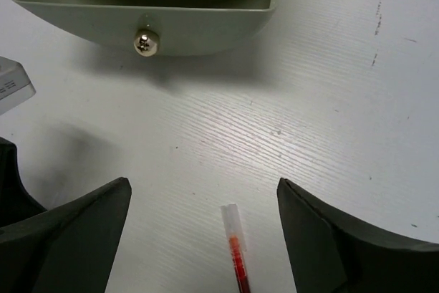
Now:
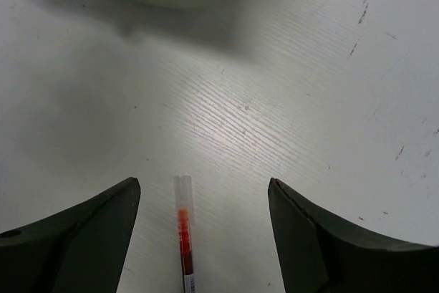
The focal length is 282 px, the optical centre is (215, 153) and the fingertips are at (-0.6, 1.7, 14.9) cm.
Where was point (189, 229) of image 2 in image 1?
[242, 255]
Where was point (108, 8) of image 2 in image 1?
[144, 65]
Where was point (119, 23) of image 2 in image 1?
[155, 76]
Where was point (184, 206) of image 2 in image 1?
[234, 234]
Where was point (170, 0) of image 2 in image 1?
[197, 50]
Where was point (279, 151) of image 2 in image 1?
[317, 169]
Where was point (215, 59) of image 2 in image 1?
[243, 93]
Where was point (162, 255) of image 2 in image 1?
[219, 282]
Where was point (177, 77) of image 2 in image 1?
[211, 114]
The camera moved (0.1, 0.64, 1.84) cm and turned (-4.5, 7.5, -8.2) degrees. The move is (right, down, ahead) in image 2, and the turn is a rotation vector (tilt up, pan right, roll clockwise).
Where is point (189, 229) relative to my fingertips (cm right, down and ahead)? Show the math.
Match in image 1: (242, 255)
Lens distortion: small
Corrected for the turn = (242, 255) rotated by (4.5, -7.5, 8.2) degrees = (192, 231)
Parallax in x = 192 - 189 = 3 px, too small to triangulate
Depth by eye ≈ 24.3 cm
Right of the camera = (x - centre x) × depth / focal length = (189 - 215) × 24.3 / 282 = -2.2 cm
Down from the camera = (y - centre y) × depth / focal length = (229 - 153) × 24.3 / 282 = 6.5 cm
Offset = (right, down, depth) - fingertips = (-2.2, 6.5, 24.3) - (-0.6, 1.7, 14.9) = (-1.6, 4.8, 9.4) cm
Between the fingers? no
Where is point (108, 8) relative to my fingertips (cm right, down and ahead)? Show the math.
Match in image 1: (144, 65)
Lens distortion: small
Corrected for the turn = (144, 65) rotated by (4.5, -7.5, 8.2) degrees = (117, 23)
Parallax in y = 23 - 8 = 15 px
Pixels from centre = 23 - 153 = -130 px
Depth = (focal length × move down - pixels from centre × move ahead) / parallax = (282 × 0.64 - (-130) × 1.84) / 15 = (180.48 - (-239.2)) / 15 = 419.68 / 15 = 28.0 cm
Right of the camera ≈ -10.7 cm
Down from the camera ≈ -14.7 cm
Offset = (right, down, depth) - fingertips = (-10.7, -14.7, 28.0) - (-0.6, 1.7, 14.9) = (-10.1, -16.4, 13.1) cm
Between the fingers? no
